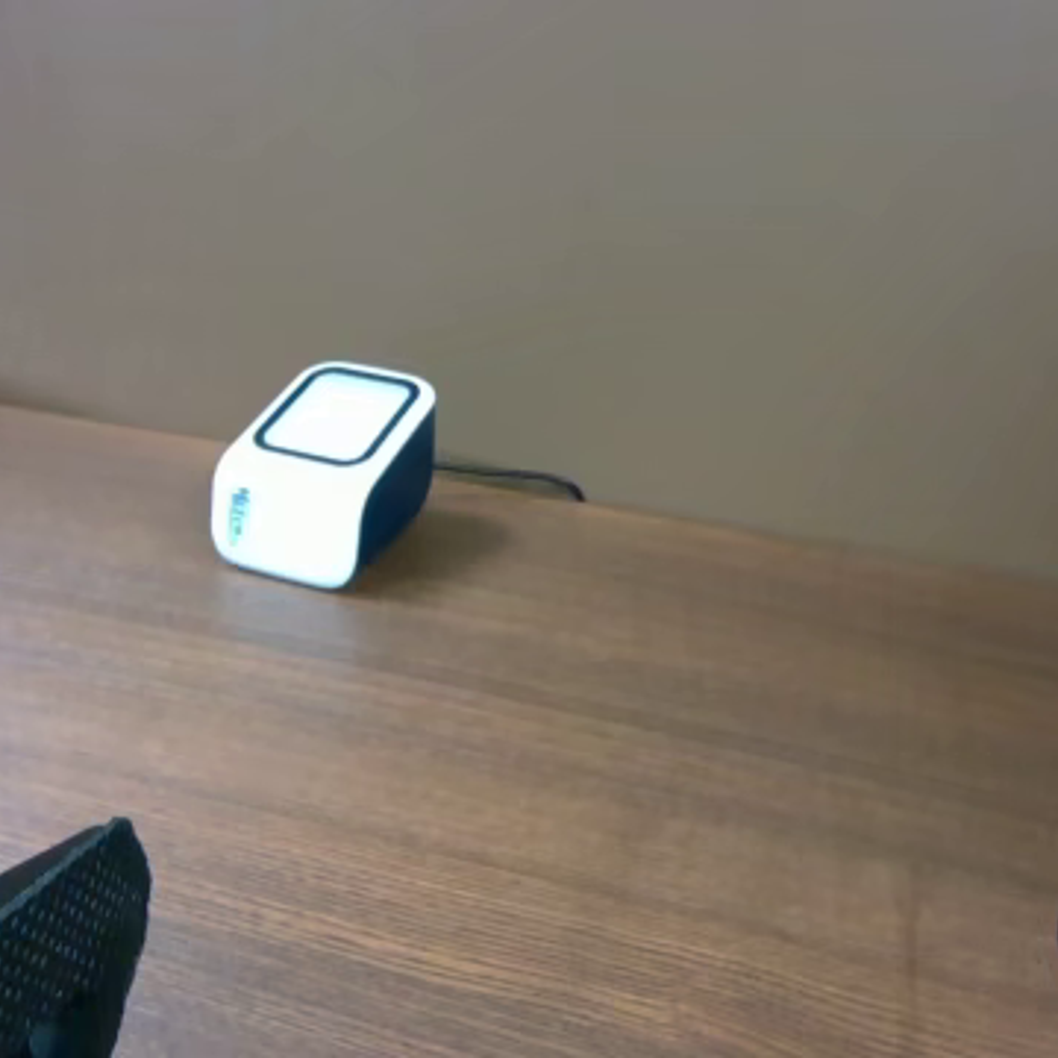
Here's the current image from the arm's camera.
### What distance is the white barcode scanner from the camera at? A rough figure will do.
Around 50 centimetres.

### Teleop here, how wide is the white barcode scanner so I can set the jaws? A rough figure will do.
11 centimetres, roughly.

